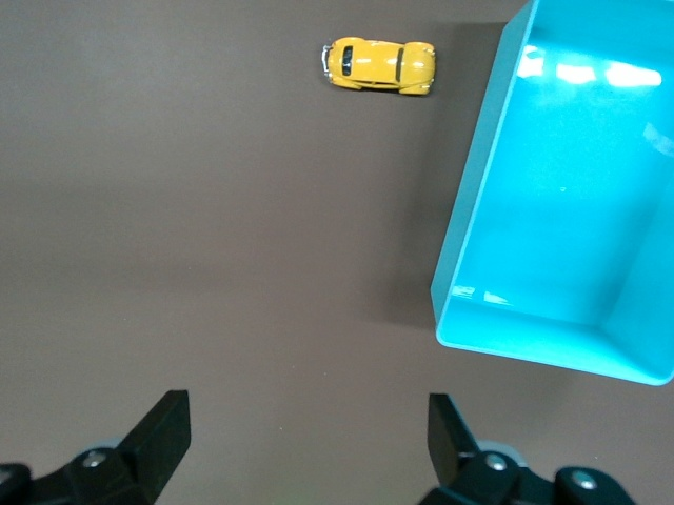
Moving the yellow beetle car over to the turquoise bin @ [555, 270] requires a horizontal shift in the frame to the right.
Vertical direction of the turquoise bin @ [555, 270] from the yellow beetle car in the frame: down
